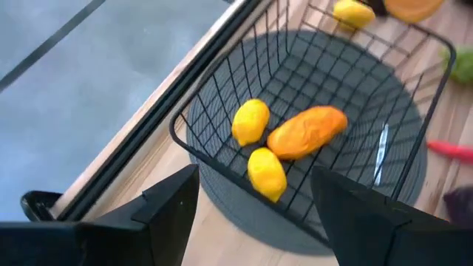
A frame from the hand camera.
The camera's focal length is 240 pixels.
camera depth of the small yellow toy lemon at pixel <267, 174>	30.2 cm
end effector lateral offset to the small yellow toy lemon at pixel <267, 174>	Right by 2.6 cm
